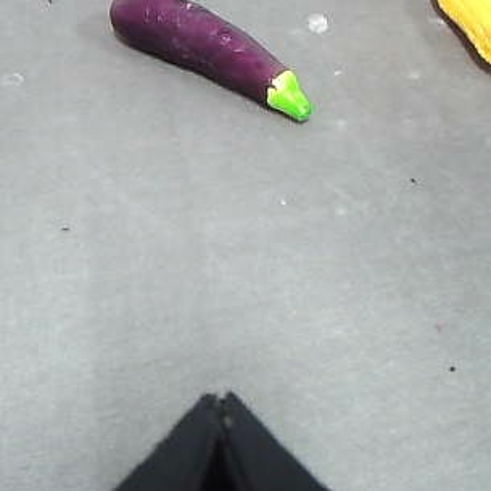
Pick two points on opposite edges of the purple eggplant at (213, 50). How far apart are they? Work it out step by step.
Actual size ~ 3.7 cm
Opposite edges: (203, 74), (226, 23)
Size in the image = sqrt((226 - 203)**2 + (74 - 23)**2) = 56 px
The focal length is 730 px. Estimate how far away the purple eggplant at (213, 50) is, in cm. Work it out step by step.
Depth = focal length * actual size / size in the image = 730 * 3.7 / 56 = 48.2 cm
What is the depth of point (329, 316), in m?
0.40
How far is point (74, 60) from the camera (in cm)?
53.3
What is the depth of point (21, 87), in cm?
51.5
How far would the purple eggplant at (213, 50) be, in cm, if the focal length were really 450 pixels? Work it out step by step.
Depth = focal length * actual size / size in the image = 450 * 3.7 / 56 = 29.7 cm
